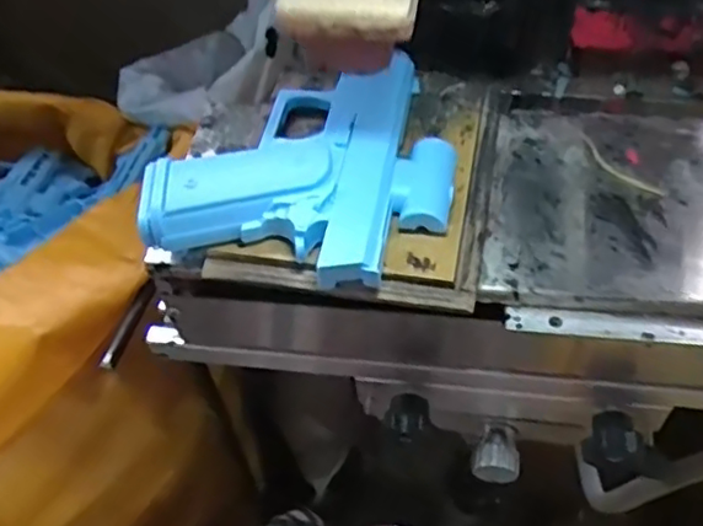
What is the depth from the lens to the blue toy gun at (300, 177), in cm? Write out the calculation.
Edge pixels: (143, 173), (455, 173)
True span across the view ≈ 13.8 cm
Span in pixels = 455 − 143 = 312 px
Focal length ≈ 720 px
Distance from the camera = focal length × true span ÷ span in pixels = 720 × 13.8 ÷ 312 = 31.8 cm
